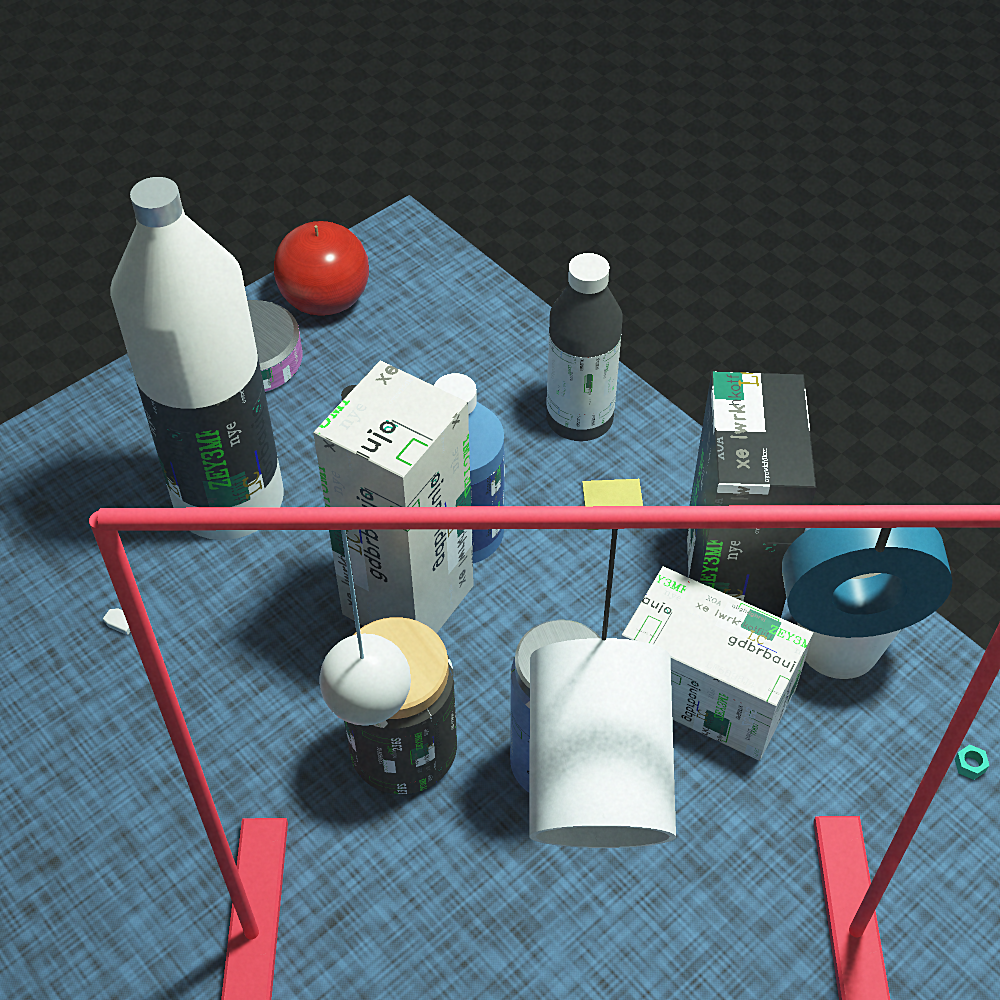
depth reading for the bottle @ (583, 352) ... 1113 millimetres
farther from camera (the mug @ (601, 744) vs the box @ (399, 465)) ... the box
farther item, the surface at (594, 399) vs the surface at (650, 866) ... the surface at (594, 399)
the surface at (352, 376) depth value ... 1241 millimetres
